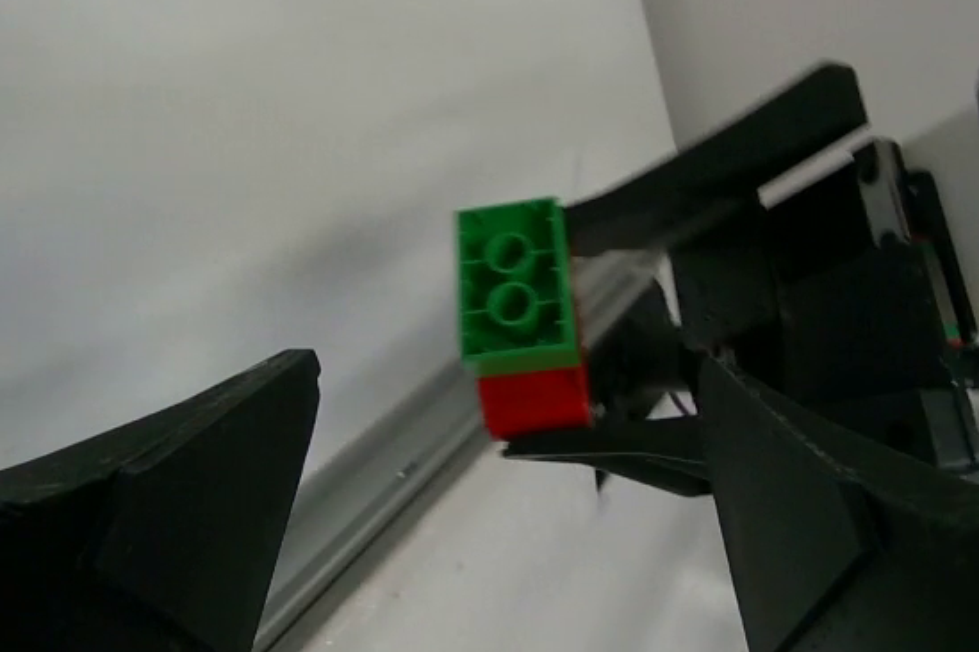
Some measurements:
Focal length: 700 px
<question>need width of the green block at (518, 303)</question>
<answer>3.2cm wide.</answer>
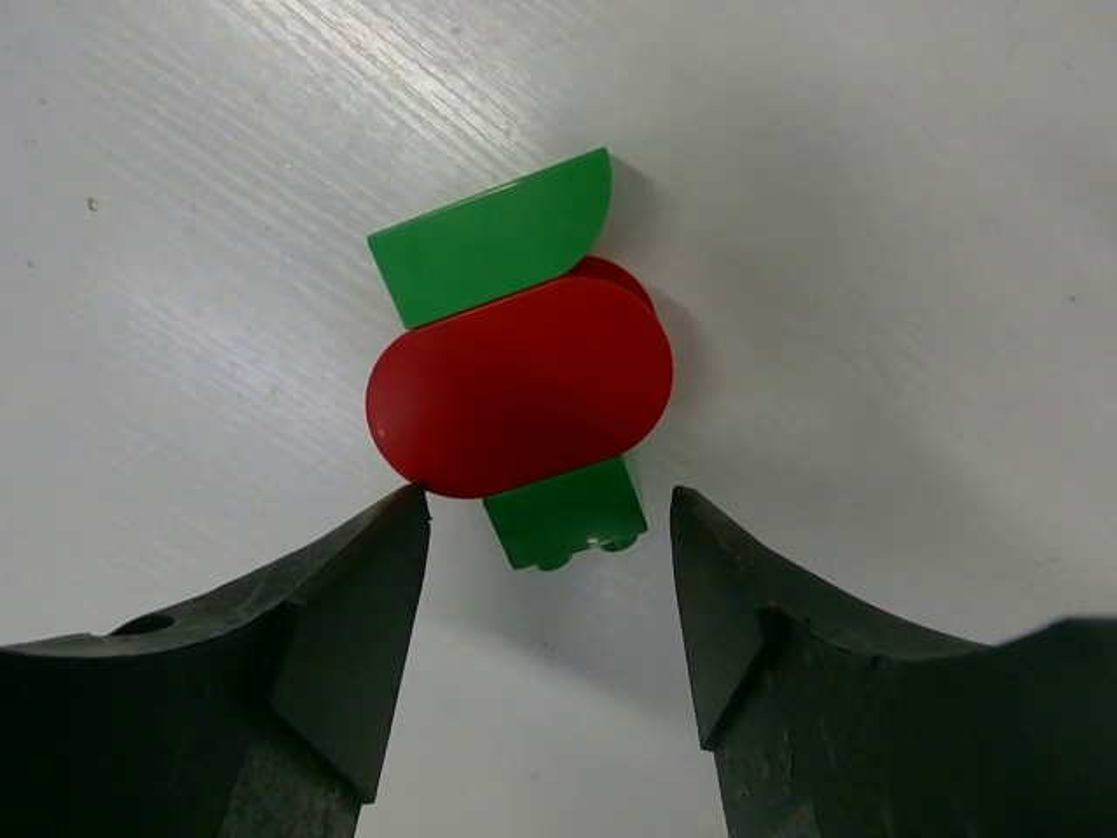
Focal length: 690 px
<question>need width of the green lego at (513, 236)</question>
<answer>1.8cm wide.</answer>
